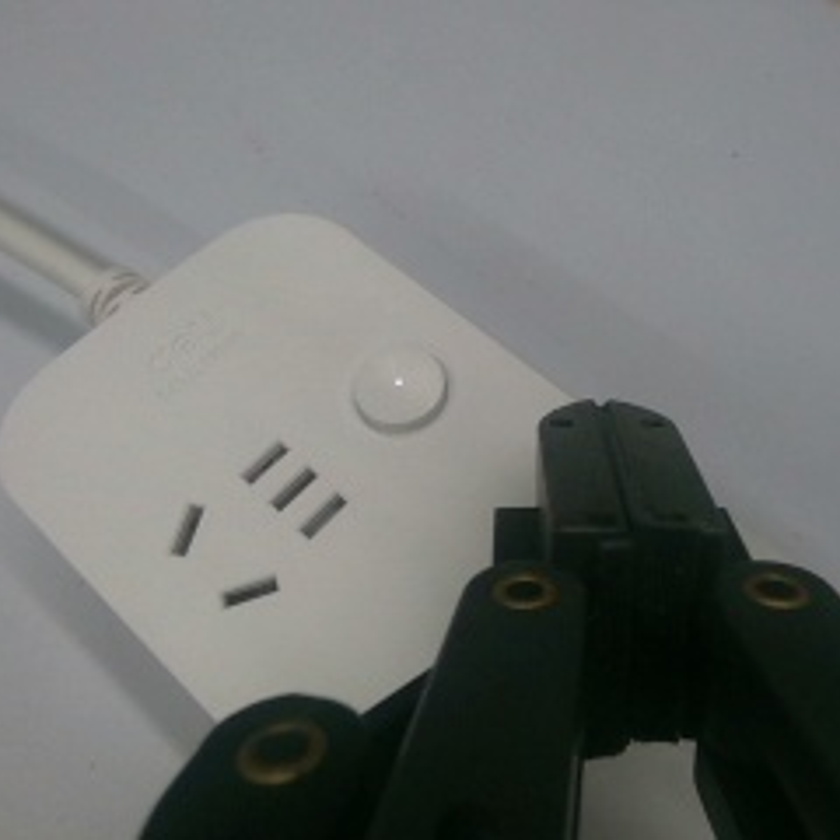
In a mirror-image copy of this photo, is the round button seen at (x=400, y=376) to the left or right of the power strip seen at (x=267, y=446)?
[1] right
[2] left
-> 2
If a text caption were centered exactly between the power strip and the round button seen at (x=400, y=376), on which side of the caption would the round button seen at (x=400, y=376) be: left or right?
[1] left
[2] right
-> 2
